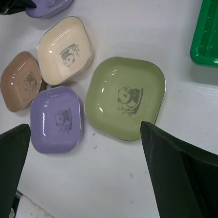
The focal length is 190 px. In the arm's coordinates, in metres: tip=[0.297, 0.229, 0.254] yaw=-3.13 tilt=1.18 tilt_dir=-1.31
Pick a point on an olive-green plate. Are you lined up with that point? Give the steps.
Olive-green plate: pixel (125, 99)
Going straight down, the gripper lands at: (155, 139)
Offset right in the image: about -0.049 m
Offset up in the image: about 0.078 m
Image right, in the arm's axes = (cos(yaw), sin(yaw)) = (cos(-3.13), sin(-3.13)) = (-1.000, -0.012)
Image up, in the arm's axes = (-sin(yaw), cos(yaw)) = (0.012, -1.000)
Move = offset right * image right + offset up * image up = -0.049 * (-1.000, -0.012) + 0.078 * (0.012, -1.000) = (0.050, -0.077) m
Goal = tip + move = (0.297, 0.229) + (0.050, -0.077) = (0.347, 0.152) m
Distance to move = sqrt(0.050^2 + (-0.077)^2) = 0.092 m
Lined up (within 0.02 m)? 0.092 >= 0.02, so no
